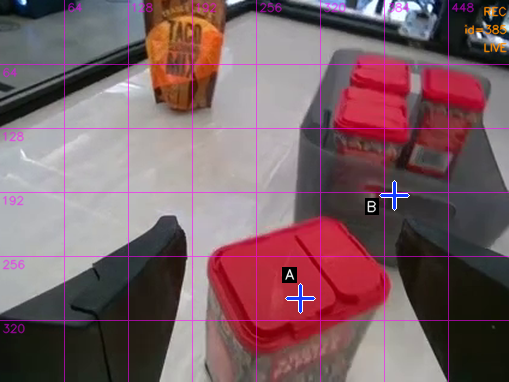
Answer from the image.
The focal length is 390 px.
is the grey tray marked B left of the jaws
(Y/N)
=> N
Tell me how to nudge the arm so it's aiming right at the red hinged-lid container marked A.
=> right: 0.7 cm, down: 3.8 cm
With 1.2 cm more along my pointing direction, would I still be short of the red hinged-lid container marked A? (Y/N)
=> Y
